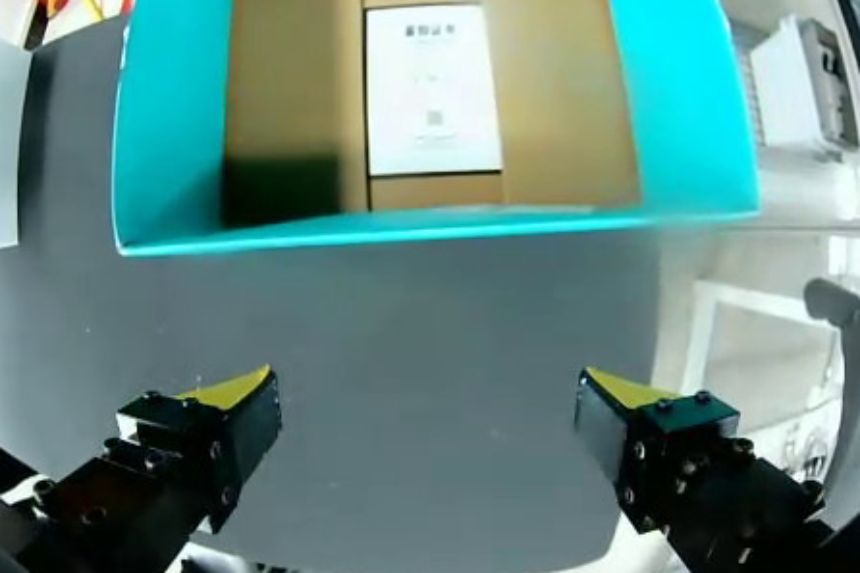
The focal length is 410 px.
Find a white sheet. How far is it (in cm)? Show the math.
Position in the image: (430, 89)
Opposite edges: (368, 92), (495, 87)
Apparent size = √((495 - 368)² + (92 - 87)²) = 127 px
True size ≈ 11.4 cm
Distance = focal length × true size / apparent size = 410 × 11.4 / 127 = 36.8 cm
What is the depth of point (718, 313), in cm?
45.5
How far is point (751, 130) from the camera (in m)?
0.196
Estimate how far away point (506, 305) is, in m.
0.352
